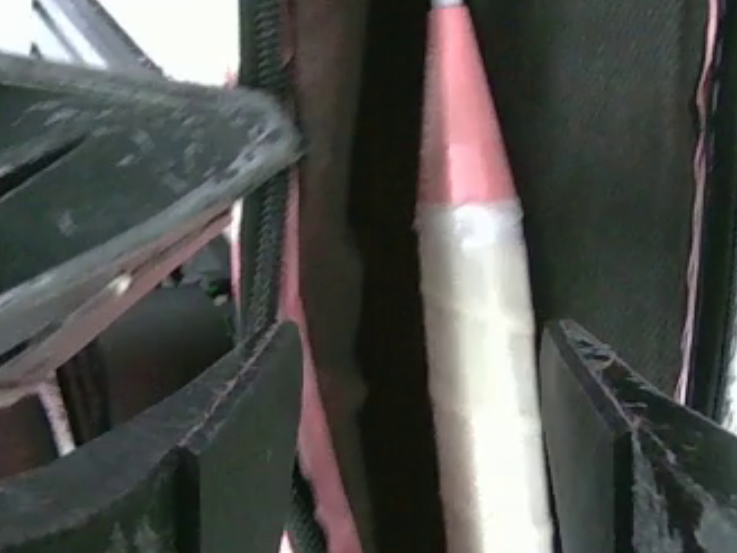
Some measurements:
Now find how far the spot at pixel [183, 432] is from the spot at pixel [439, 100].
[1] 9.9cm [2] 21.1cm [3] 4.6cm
1
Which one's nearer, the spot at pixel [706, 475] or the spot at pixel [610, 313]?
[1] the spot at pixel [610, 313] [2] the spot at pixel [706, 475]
2
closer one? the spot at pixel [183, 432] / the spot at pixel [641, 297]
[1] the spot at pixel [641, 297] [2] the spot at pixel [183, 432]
2
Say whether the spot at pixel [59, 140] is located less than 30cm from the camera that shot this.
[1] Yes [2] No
1
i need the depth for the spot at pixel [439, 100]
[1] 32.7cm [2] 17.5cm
2
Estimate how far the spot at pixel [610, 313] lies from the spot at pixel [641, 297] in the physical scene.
0.8cm
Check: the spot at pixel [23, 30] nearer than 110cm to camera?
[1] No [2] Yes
2
